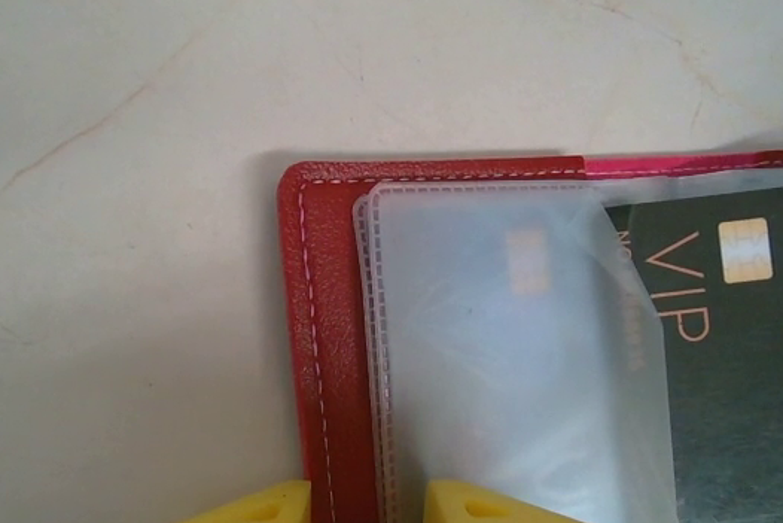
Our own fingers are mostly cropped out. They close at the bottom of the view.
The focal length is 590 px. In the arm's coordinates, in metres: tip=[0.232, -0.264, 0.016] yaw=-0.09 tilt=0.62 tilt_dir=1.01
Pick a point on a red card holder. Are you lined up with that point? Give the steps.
Red card holder: at (319, 191)
Spot straight below the gripper: (369, 505)
Gap right in the image: about -0.008 m
Gap up in the image: about 0.052 m
Image right, in the arm's axes = (cos(yaw), sin(yaw)) = (cos(-0.09), sin(-0.09)) = (0.996, -0.090)
Image up, in the arm's axes = (-sin(yaw), cos(yaw)) = (0.090, 0.996)
Move = gap right * image right + gap up * image up = -0.008 * (0.996, -0.090) + 0.052 * (0.090, 0.996) = (-0.003, 0.053) m
Goal = tip + move = (0.232, -0.264) + (-0.003, 0.053) = (0.229, -0.211) m
Length of the move = sqrt((-0.003)^2 + 0.053^2) = 0.053 m
Lined up (within 0.02 m)? 0.053 >= 0.02, so no
